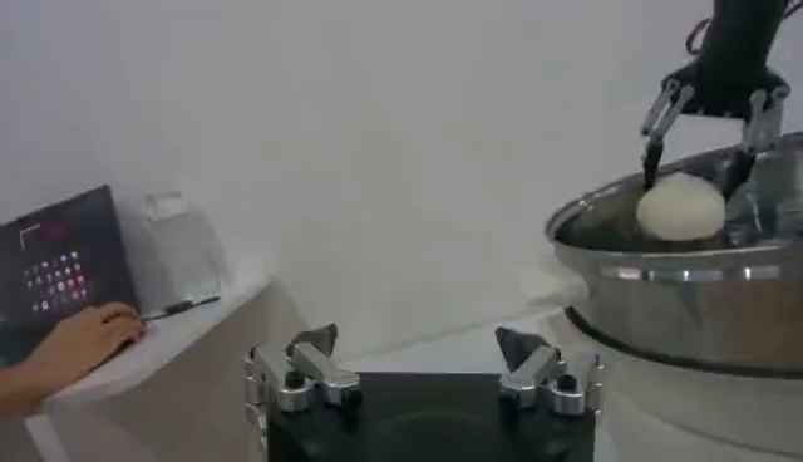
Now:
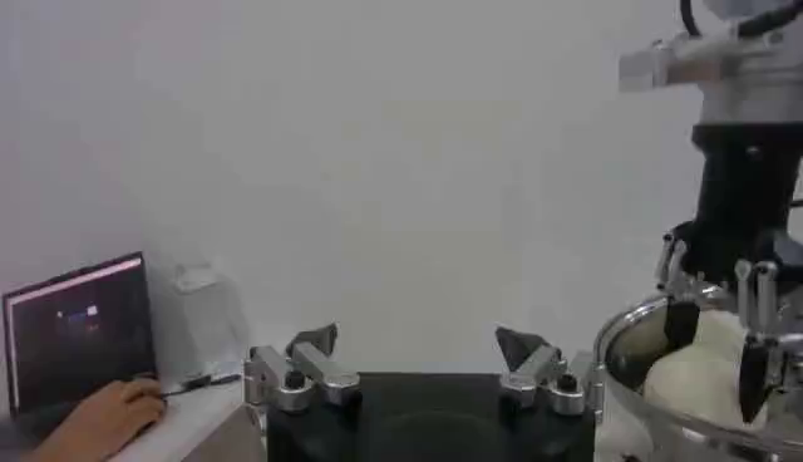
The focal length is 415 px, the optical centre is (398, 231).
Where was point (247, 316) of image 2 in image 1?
[222, 245]
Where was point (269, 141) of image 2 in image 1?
[230, 62]
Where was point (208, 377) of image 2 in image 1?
[187, 302]
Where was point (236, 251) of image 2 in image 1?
[205, 180]
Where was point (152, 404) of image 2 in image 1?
[130, 323]
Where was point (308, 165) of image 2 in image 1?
[272, 86]
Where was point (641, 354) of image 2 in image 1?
[594, 241]
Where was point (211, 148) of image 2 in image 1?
[170, 72]
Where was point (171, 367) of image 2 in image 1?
[151, 299]
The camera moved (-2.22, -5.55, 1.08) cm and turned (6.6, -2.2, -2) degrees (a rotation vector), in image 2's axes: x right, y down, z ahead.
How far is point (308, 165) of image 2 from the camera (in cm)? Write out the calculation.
In image 1: (272, 86)
Lens distortion: small
Without the rotation = (272, 86) rotated by (-6.6, 2.2, 2) degrees = (297, 135)
Shift in y = 135 − 165 = -30 px
Pixels from centre = 135 − 231 = -96 px
Depth = (focal length × move down − pixels from centre × move ahead) / shift = (415 × (-5.55) − (-96) × 1.08) / (-30) = (-2303.25 − (-103.68)) / (-30) = -2199.57 / (-30) = 73.3 cm
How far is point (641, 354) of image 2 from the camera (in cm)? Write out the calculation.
In image 1: (594, 241)
Lens distortion: small
Without the rotation = (594, 241) rotated by (-6.6, 2.2, 2) degrees = (615, 297)
Shift in y = 297 − 354 = -57 px
Pixels from centre = 297 − 231 = 66 px
Depth = (focal length × move down − pixels from centre × move ahead) / shift = (415 × (-5.55) − 66 × 1.08) / (-57) = (-2303.25 − 71.28) / (-57) = -2374.53 / (-57) = 41.7 cm
